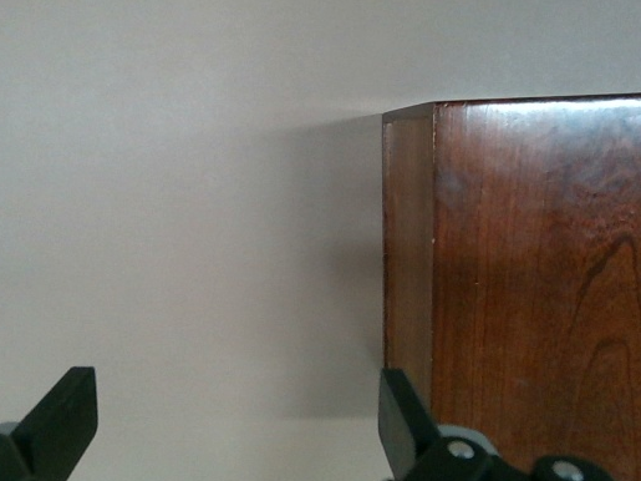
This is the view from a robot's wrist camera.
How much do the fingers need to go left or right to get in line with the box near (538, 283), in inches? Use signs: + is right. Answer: +9.3
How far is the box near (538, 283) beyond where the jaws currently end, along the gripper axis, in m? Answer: 0.238
